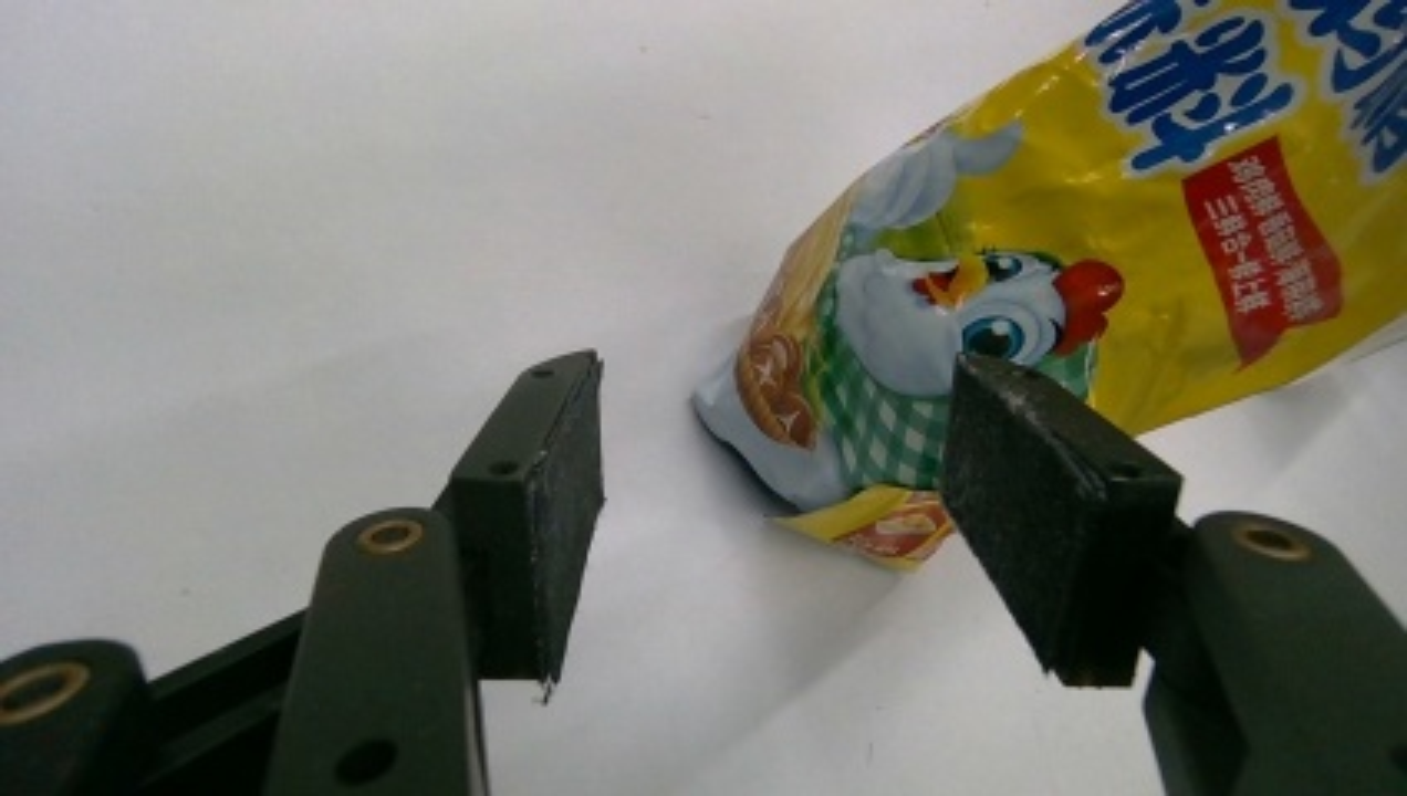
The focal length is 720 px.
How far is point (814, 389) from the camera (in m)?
0.151
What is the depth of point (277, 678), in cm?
6.5
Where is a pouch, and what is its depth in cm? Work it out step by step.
Location: (1060, 213)
Endpoints: (987, 93), (1171, 423)
Size in the image = sqrt((1171 - 987)^2 + (423 - 93)^2) = 378 px
Actual size ≈ 7.0 cm
Distance = focal length * actual size / size in the image = 720 * 7.0 / 378 = 13.3 cm
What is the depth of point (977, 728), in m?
0.181
